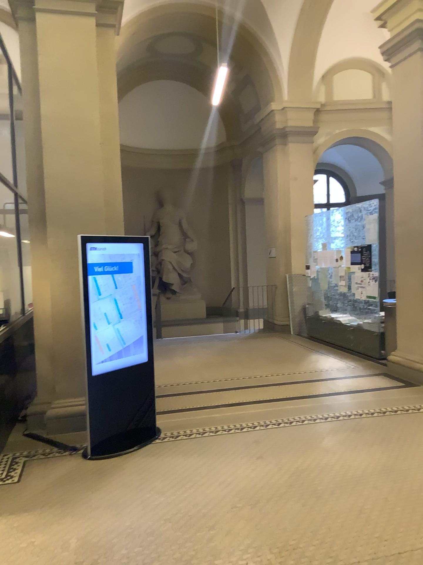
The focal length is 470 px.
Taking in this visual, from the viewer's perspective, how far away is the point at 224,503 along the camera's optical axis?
9.82ft

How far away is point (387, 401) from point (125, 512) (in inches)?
118

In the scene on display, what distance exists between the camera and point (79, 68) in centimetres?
444

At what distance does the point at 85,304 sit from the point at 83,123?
1817 mm

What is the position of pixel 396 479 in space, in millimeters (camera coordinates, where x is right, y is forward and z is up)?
(1288, 3227, -1400)

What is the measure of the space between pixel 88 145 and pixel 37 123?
1.61ft

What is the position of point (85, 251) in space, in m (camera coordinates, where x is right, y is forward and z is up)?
(-1.02, 3.83, 0.20)

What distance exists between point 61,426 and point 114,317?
3.93 feet

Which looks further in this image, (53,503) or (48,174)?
(48,174)

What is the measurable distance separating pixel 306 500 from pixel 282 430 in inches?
49.3

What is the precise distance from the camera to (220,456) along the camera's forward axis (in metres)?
3.70

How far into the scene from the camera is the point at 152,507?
2.97 metres

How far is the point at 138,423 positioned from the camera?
163 inches

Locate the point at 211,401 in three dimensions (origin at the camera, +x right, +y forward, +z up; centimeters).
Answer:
(1, 499, -134)

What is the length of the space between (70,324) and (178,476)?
1814 mm

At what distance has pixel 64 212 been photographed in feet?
14.5

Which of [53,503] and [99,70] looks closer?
[53,503]

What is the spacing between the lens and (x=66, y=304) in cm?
440

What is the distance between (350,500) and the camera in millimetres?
2967

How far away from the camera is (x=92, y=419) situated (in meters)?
3.70
